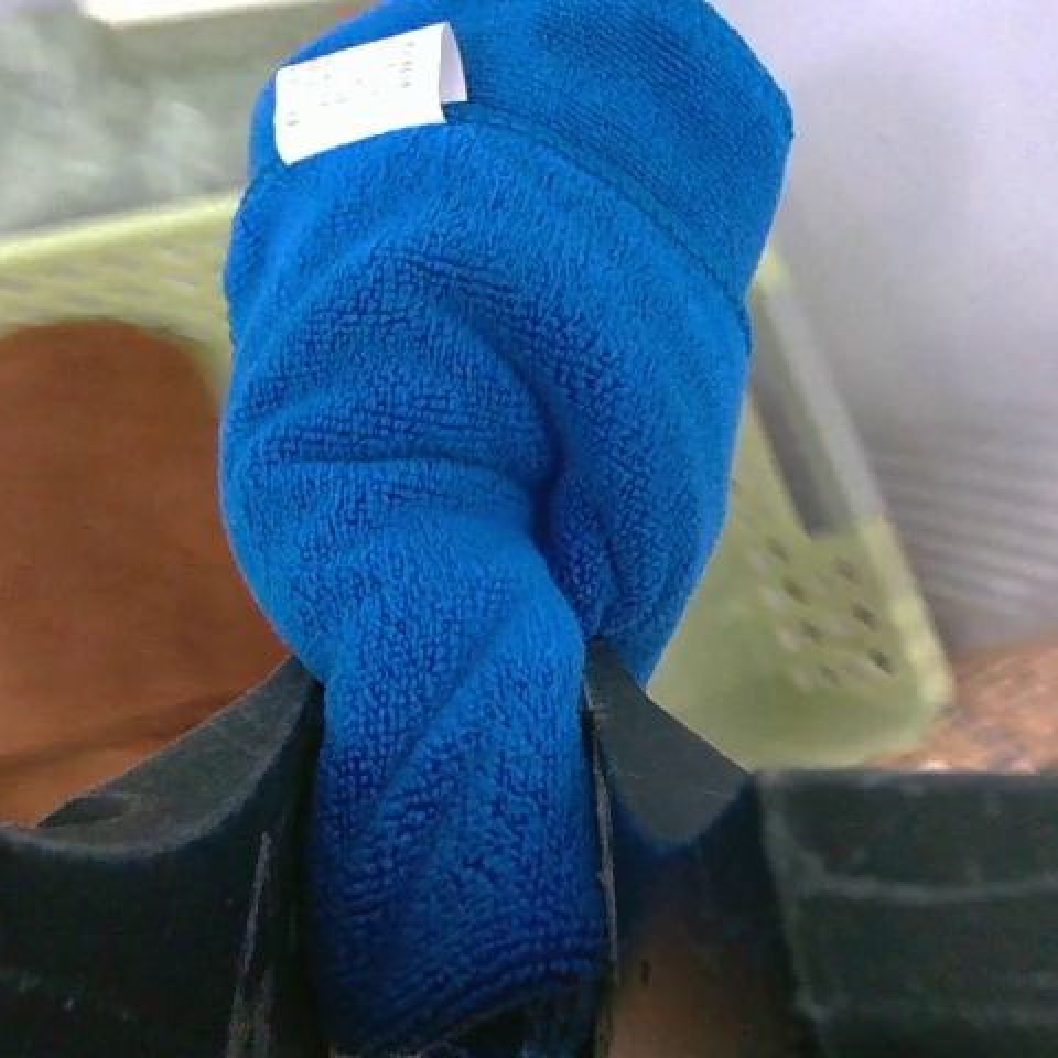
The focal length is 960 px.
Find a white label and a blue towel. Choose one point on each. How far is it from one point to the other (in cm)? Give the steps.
White label: at (373, 89), depth ~ 12.7 cm
Blue towel: at (490, 263), depth ~ 11.3 cm
Gap across the image ~ 3.2 cm
Depth gap = 12.7 - 11.3 = 1.4 cm
Straight-line distance = sqrt(gap across the image**2 + depth gap**2) = sqrt(3.2**2 + 1.4**2) = 3.5 cm
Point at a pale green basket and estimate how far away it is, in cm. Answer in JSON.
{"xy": [801, 677], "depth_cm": 33.2}
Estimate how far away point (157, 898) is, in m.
0.056
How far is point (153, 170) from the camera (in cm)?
36.3
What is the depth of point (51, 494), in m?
0.265
